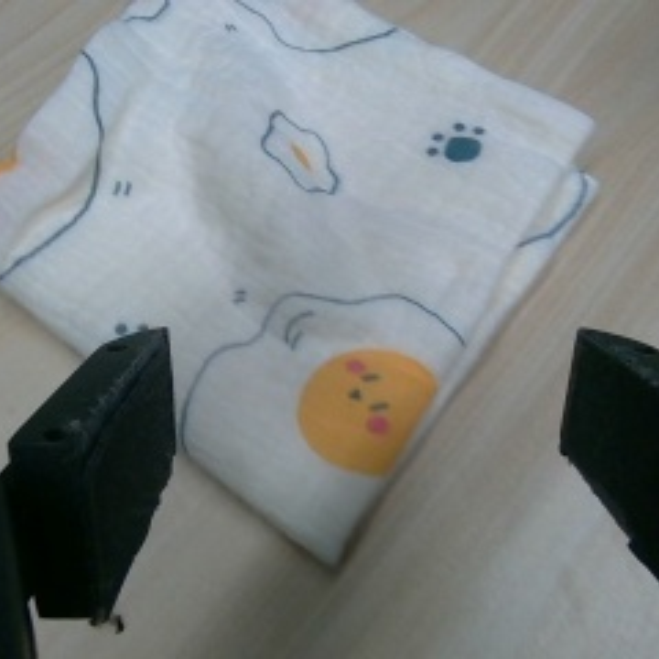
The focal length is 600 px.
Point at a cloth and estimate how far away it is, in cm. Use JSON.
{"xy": [286, 218], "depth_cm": 16.7}
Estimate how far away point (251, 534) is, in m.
0.147
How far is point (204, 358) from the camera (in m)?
0.153
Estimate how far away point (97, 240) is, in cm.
16.6
